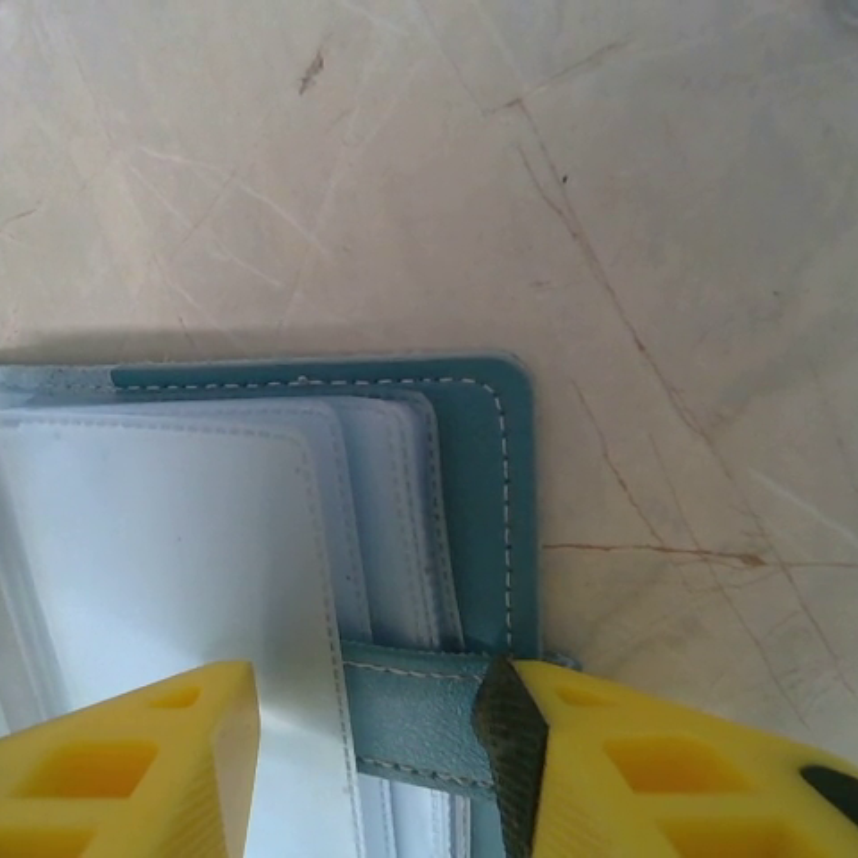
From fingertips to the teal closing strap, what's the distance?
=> Approx. 0.2 in
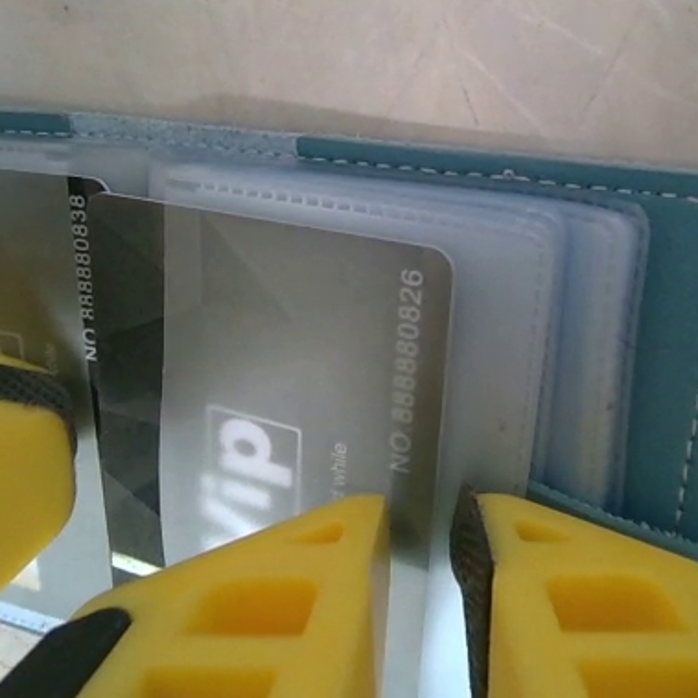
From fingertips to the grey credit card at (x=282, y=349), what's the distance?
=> Approx. 1.2 in
